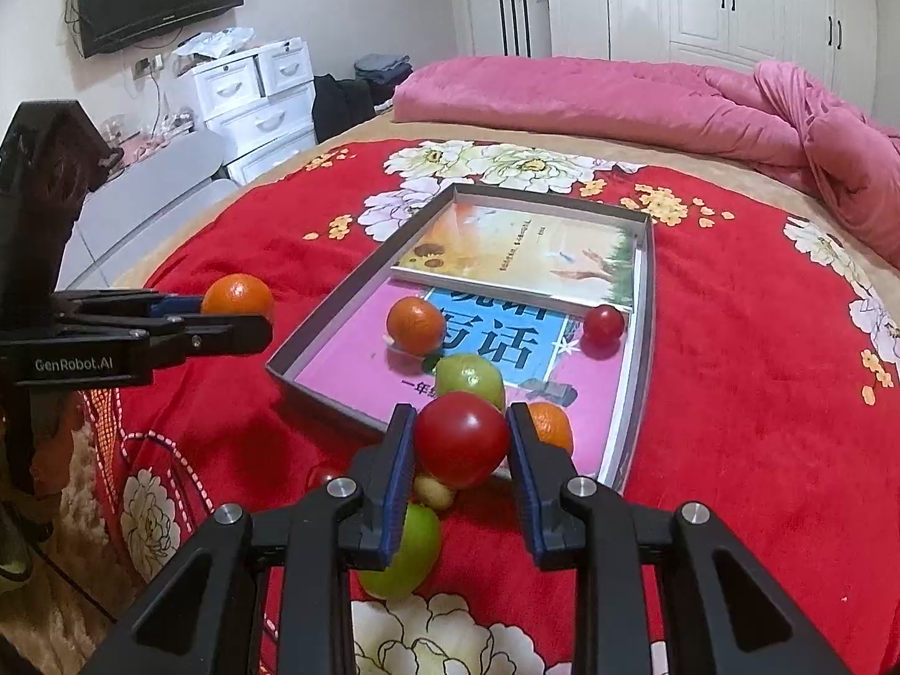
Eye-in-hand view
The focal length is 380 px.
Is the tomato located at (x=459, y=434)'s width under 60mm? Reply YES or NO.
YES.
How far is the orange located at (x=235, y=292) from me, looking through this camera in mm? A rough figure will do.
161mm.
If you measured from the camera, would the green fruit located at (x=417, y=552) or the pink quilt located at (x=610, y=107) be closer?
The green fruit.
